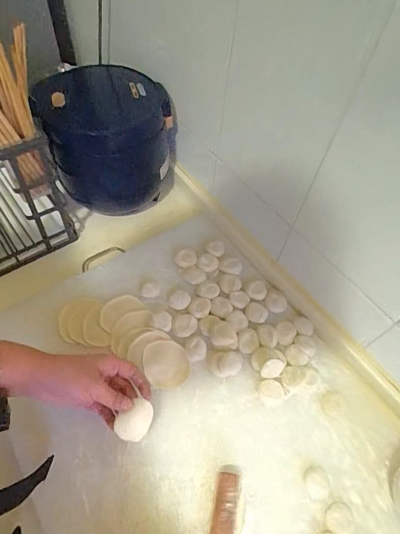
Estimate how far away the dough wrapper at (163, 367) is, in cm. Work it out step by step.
Edge pixels: (166, 340), (166, 389)
Physical size ≈ 7.9 cm
Size in the image = 389 - 340 = 49 px
Focal length ≈ 340 px
Depth = focal length * physical size / size in the image = 340 * 7.9 / 49 = 54.8 cm
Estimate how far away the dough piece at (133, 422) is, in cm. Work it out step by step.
Edge pixels: (136, 398), (136, 442)
Physical size ≈ 6.0 cm
Size in the image = 442 - 398 = 44 px
Depth = focal length * physical size / size in the image = 340 * 6.0 / 44 = 46.4 cm
